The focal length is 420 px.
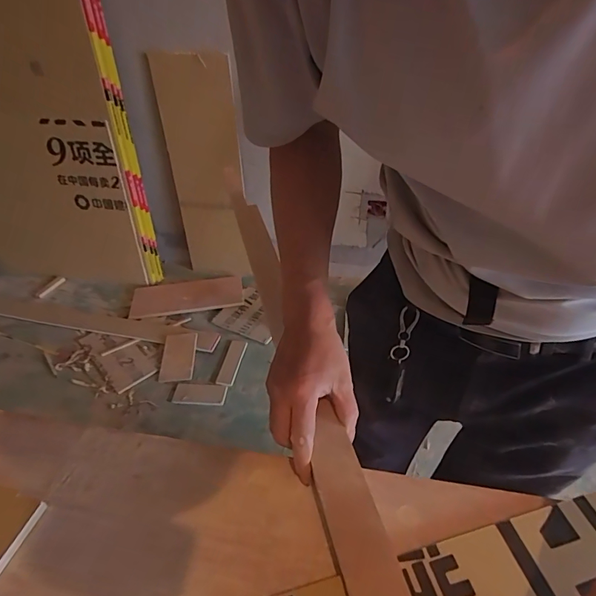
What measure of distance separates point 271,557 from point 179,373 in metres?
1.142

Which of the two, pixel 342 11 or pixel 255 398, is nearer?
pixel 342 11

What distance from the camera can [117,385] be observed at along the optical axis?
1.411m

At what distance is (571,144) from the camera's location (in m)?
0.213

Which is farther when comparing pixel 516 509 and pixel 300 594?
pixel 516 509

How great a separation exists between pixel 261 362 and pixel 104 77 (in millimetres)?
1087

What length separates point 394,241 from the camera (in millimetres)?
480

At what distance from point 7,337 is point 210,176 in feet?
3.177

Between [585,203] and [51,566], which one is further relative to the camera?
[51,566]

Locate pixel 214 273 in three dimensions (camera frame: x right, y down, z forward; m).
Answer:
(-0.373, -0.109, 1.885)

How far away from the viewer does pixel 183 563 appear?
36.3 cm

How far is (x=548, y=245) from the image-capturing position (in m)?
0.270

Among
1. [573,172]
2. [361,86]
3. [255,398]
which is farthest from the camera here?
[255,398]

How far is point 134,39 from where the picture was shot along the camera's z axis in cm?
139.7

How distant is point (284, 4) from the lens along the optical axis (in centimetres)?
28.5

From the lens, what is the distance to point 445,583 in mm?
330

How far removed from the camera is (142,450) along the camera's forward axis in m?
0.443

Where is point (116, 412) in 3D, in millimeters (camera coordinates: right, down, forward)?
(-579, 367, 1334)

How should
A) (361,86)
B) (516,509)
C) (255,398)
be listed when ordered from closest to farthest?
(361,86)
(516,509)
(255,398)

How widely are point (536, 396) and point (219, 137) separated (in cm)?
137.2

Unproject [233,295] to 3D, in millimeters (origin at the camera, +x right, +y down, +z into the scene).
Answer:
(-269, -9, 1742)

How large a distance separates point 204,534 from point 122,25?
5.087 feet

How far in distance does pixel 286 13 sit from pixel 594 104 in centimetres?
20.4
